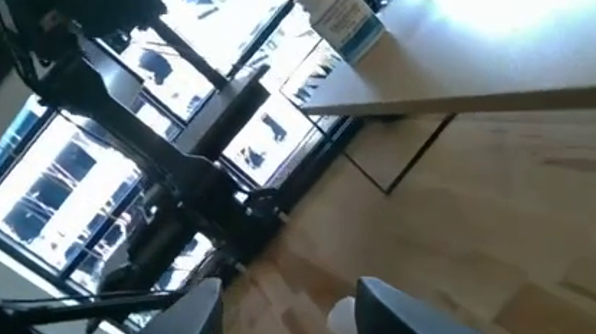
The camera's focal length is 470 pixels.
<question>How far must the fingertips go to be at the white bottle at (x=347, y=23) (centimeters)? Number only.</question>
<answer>39.2</answer>
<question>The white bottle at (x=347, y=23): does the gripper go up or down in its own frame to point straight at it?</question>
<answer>up</answer>
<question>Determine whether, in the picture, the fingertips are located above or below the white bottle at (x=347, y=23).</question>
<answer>below</answer>
